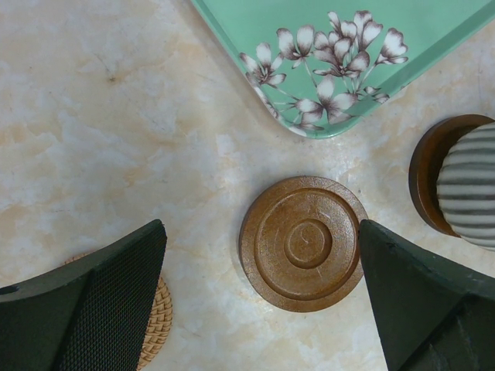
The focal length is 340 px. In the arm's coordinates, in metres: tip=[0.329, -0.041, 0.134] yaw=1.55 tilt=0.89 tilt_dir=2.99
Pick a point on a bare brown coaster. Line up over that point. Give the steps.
Bare brown coaster: pixel (305, 243)
Spot straight below the gripper: (237, 211)
Gap right in the image ≈ 0.055 m
Gap up in the image ≈ -0.027 m
Image right, in the arm's axes = (cos(yaw), sin(yaw)) = (cos(1.55), sin(1.55)) = (0.021, 1.000)
Image up, in the arm's axes = (-sin(yaw), cos(yaw)) = (-1.000, 0.021)
Move = gap right × image right + gap up × image up = 0.055 × (0.021, 1.000) + (-0.027) × (-1.000, 0.021) = (0.028, 0.054) m
Target = tip + move = (0.329, -0.041) + (0.028, 0.054) = (0.357, 0.013) m
Length of the move = √(0.028² + 0.054²) = 0.061 m
Lined up to begin with (within 0.02 m)? 0.061 ≥ 0.02, so no
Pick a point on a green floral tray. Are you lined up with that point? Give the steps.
Green floral tray: pixel (361, 46)
Spot straight below the gripper: (237, 211)
Gap right in the image ≈ 0.099 m
Gap up in the image ≈ 0.134 m
Image right, in the arm's axes = (cos(yaw), sin(yaw)) = (cos(1.55), sin(1.55)) = (0.021, 1.000)
Image up, in the arm's axes = (-sin(yaw), cos(yaw)) = (-1.000, 0.021)
Move = gap right × image right + gap up × image up = 0.099 × (0.021, 1.000) + 0.134 × (-1.000, 0.021) = (-0.132, 0.102) m
Target = tip + move = (0.329, -0.041) + (-0.132, 0.102) = (0.197, 0.061) m
Length of the move = √((-0.132)² + 0.102²) = 0.167 m
Lined up (within 0.02 m)? 0.167 ≥ 0.02, so no
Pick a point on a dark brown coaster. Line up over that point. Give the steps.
Dark brown coaster: pixel (428, 182)
Spot straight below the gripper: (237, 211)
Gap right in the image ≈ 0.161 m
Gap up in the image ≈ 0.024 m
Image right, in the arm's axes = (cos(yaw), sin(yaw)) = (cos(1.55), sin(1.55)) = (0.021, 1.000)
Image up, in the arm's axes = (-sin(yaw), cos(yaw)) = (-1.000, 0.021)
Move = gap right × image right + gap up × image up = 0.161 × (0.021, 1.000) + 0.024 × (-1.000, 0.021) = (-0.021, 0.162) m
Target = tip + move = (0.329, -0.041) + (-0.021, 0.162) = (0.308, 0.121) m
Length of the move = √((-0.021)² + 0.162²) = 0.163 m
Lined up to begin with (within 0.02 m)? 0.163 ≥ 0.02, so no
